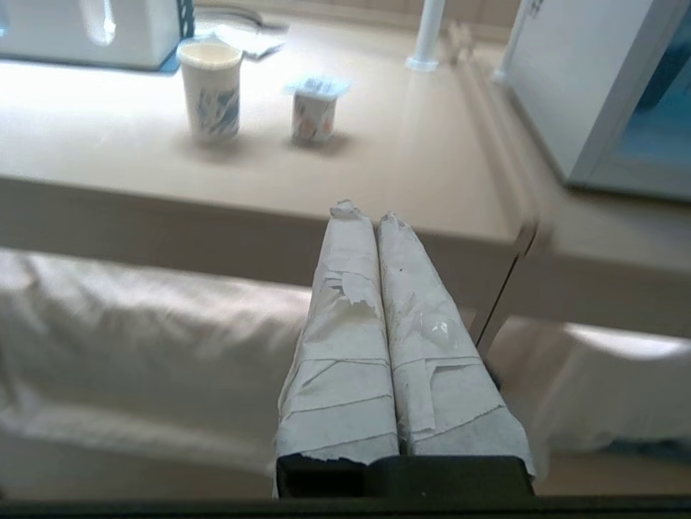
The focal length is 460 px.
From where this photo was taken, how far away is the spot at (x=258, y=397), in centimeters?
76.1 cm.

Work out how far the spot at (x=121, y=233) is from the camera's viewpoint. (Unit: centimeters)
46.8 cm.

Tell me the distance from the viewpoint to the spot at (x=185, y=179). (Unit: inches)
18.1 in.

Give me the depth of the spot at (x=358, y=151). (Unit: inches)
21.4 in.

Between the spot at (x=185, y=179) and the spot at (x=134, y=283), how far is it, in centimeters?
38.2 cm.

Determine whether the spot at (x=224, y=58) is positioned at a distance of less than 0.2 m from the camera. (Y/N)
N.

